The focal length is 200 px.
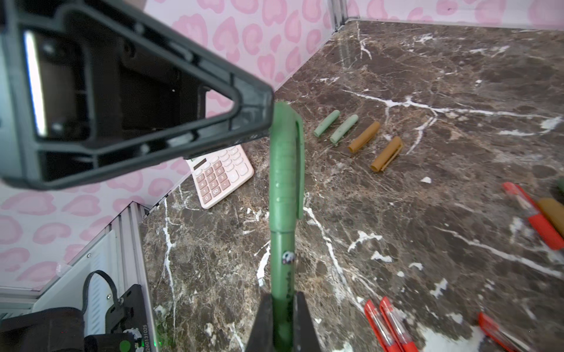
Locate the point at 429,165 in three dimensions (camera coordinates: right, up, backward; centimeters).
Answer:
(19.8, 1.4, -26.0)

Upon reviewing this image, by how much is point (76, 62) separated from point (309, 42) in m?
0.62

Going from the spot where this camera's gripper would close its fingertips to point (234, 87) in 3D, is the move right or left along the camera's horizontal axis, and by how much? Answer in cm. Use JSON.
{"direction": "left", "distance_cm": 2.1}

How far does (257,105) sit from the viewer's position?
0.07 m

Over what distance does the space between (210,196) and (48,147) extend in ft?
1.05

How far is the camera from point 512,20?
32.9 centimetres

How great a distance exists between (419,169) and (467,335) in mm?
166

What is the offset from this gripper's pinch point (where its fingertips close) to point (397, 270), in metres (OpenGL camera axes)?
(0.126, -0.047, -0.125)

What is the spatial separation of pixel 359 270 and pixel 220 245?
216 millimetres

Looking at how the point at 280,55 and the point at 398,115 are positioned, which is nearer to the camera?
the point at 398,115

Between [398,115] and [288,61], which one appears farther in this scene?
[288,61]

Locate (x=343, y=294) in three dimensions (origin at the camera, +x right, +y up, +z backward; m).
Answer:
(0.074, -0.128, -0.228)

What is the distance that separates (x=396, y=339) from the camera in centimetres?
18.9

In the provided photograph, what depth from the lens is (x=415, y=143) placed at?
0.28 m

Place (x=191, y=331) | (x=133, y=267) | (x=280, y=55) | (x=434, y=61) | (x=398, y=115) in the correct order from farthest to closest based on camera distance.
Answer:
(x=280, y=55) → (x=133, y=267) → (x=434, y=61) → (x=398, y=115) → (x=191, y=331)

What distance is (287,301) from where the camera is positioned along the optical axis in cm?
8.6

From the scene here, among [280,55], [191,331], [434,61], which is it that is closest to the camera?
[191,331]

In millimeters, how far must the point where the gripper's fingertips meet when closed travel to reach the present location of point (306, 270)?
177

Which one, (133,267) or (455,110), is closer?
(455,110)

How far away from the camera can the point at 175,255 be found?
0.36m

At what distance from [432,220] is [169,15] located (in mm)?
534

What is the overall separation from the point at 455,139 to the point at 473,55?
16.1cm

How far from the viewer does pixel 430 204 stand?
23.8 cm

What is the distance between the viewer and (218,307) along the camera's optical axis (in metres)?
0.28

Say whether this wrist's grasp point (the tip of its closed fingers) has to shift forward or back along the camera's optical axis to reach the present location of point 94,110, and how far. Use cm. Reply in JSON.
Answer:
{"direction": "back", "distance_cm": 2.6}

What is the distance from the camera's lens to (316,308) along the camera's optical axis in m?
0.23

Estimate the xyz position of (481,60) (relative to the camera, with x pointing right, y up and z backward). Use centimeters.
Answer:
(31.3, 16.7, -30.5)
